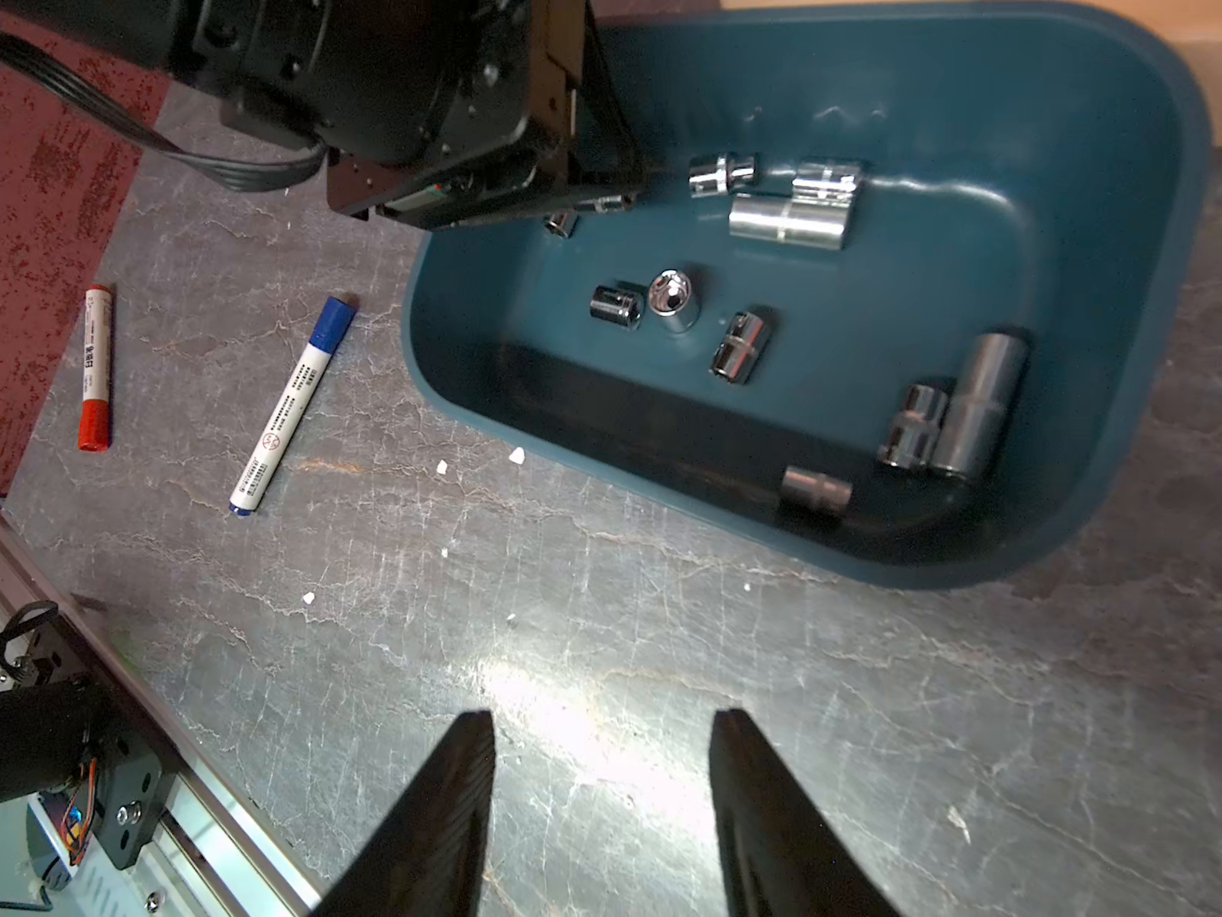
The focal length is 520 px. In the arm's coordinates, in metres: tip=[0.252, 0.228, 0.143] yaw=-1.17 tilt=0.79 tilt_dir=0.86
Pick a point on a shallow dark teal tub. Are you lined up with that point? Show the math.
Shallow dark teal tub: at (1023, 119)
Where the gripper would land if lowered straight down: (727, 653)
Error right in the picture ≈ 0.112 m
Error up in the picture ≈ 0.167 m
Picture right, in the arm's axes = (cos(yaw), sin(yaw)) = (cos(-1.17), sin(-1.17)) = (0.390, -0.921)
Picture up, in the arm's axes = (-sin(yaw), cos(yaw)) = (0.921, 0.390)
Move = error right * picture right + error up * picture up = 0.112 * (0.390, -0.921) + 0.167 * (0.921, 0.390) = (0.197, -0.038) m
Target = tip + move = (0.252, 0.228) + (0.197, -0.038) = (0.449, 0.190) m
Length of the move = sqrt(0.197^2 + (-0.038)^2) = 0.201 m
Lined up (within 0.02 m)? 0.201 >= 0.02, so no
